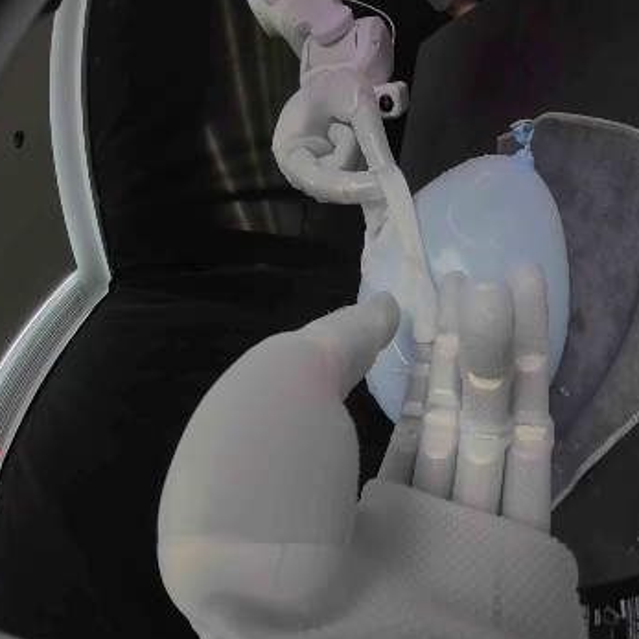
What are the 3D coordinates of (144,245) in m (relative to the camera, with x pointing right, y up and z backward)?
(-0.905, 0.328, -1.141)

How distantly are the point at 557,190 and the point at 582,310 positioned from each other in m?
0.087

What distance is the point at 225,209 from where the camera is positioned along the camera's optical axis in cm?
107.3

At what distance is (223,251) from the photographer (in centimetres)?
117.1

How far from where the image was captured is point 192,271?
122.6cm

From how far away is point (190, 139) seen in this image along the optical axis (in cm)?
91.5

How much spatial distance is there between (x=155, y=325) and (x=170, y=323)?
0.251 feet

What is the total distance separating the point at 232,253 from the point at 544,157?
1.197 meters

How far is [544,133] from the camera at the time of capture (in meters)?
0.147

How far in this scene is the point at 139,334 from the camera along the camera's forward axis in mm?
908

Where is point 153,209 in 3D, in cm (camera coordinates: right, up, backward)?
(-79.5, 44.0, -105.2)

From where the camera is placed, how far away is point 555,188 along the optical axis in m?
0.145

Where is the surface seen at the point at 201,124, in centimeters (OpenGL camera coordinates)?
(-49.6, 64.7, -89.2)

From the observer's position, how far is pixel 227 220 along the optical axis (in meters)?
1.100

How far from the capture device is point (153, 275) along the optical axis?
4.004 feet
